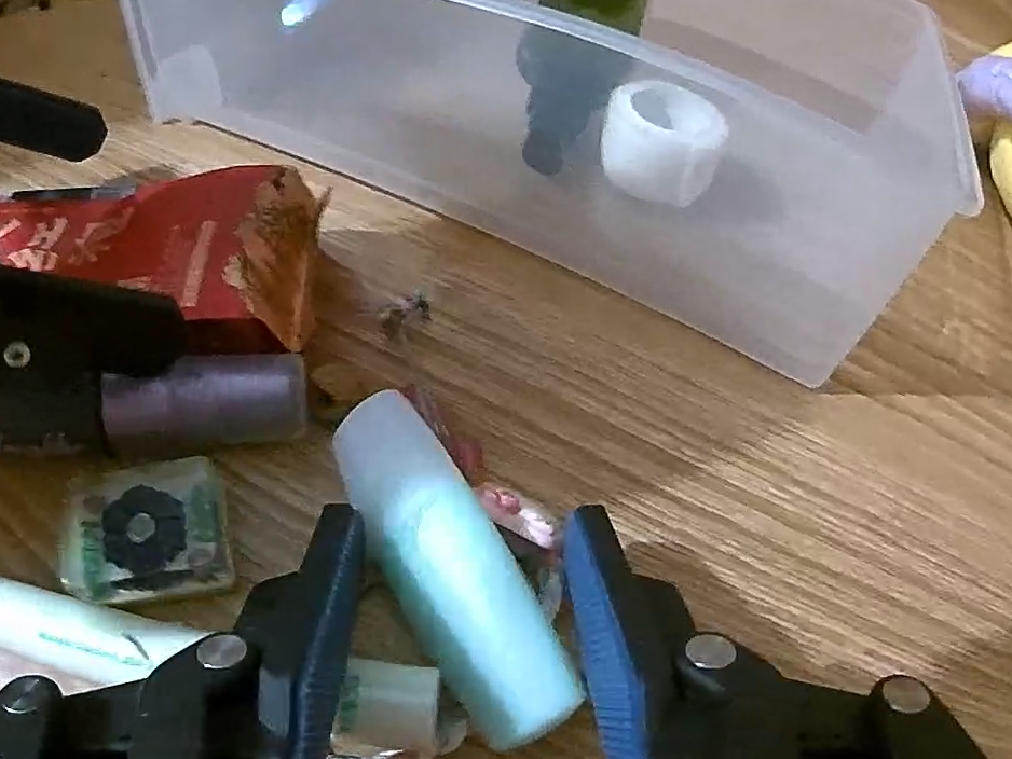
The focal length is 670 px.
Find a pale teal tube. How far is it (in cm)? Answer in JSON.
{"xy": [467, 602], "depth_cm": 10.7}
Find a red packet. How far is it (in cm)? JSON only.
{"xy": [228, 242], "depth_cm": 14.9}
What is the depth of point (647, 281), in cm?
17.1
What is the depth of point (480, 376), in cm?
16.2
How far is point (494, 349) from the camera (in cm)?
16.7
